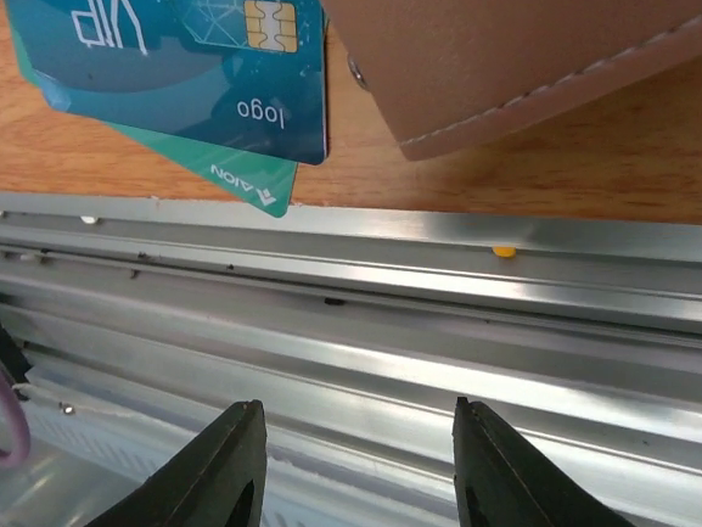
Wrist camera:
Of the metal rail seen at (458, 300) and pixel (241, 370), which lies nearer to the camera?
Answer: The metal rail seen at (458, 300).
Of pixel (400, 309) and pixel (251, 151), which lies nearer to the camera?
Answer: Pixel (251, 151).
Of pixel (262, 383) and pixel (560, 248), which lies nearer to the camera?
Answer: Pixel (560, 248).
What's the depth of pixel (278, 345) in this frame?
Answer: 5.7 in.
Pixel (372, 407): more than 2.8 in from the lens or not? Yes or no?
Answer: Yes.
distance from pixel (241, 370) to the metal rail seen at (458, 300)?
Answer: 3.0 in.
Measure how far pixel (278, 345) and pixel (400, 309) are from each other.
Answer: 1.5 in.
